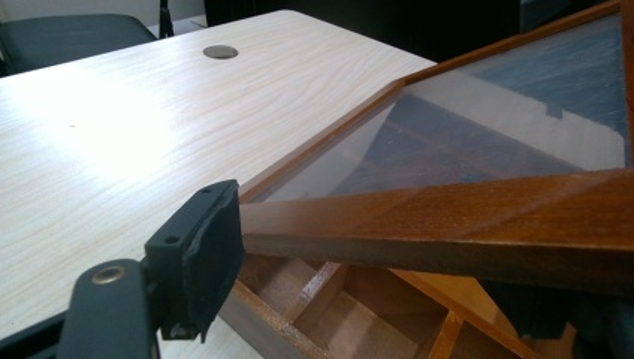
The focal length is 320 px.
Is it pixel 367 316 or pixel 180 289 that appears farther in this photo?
pixel 367 316

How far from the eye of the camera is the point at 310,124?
0.361 m

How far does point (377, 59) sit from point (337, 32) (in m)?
0.119

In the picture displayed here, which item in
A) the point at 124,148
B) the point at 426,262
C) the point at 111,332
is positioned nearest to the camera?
the point at 111,332

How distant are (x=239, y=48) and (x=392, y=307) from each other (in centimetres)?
43.2

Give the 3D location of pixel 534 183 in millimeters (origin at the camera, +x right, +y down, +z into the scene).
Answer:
(52, 1, 77)

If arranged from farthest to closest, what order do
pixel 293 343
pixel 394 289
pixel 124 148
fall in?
1. pixel 124 148
2. pixel 394 289
3. pixel 293 343

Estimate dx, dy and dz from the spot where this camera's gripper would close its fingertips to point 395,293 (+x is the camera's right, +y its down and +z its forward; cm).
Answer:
(3.5, 6.0, 7.4)

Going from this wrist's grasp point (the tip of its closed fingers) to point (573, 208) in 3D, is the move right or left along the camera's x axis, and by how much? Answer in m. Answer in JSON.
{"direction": "right", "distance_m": 0.041}

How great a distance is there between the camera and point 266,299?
0.207m

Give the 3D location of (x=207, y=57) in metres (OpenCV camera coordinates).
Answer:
(-0.152, -0.170, 0.451)

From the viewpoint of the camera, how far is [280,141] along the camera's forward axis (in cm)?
33.2

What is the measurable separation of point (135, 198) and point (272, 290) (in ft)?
0.448

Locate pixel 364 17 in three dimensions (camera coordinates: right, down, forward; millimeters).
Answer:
(150, -499, 994)

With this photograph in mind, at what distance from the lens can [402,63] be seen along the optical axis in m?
0.524

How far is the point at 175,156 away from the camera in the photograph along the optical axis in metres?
0.297

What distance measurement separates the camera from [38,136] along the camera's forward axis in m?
0.293

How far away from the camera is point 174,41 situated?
47.9 cm

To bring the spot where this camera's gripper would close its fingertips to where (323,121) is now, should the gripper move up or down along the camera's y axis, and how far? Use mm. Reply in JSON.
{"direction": "up", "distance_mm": 71}

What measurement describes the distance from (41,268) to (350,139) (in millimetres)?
236

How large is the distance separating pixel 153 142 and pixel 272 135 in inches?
4.52

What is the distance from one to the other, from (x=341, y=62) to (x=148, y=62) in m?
0.270

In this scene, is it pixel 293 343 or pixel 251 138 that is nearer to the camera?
pixel 293 343

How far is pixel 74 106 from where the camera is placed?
33.1cm

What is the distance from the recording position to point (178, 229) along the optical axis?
2.87 inches

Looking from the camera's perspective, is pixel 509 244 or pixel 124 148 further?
pixel 124 148

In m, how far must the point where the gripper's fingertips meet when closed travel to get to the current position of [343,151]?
0.145
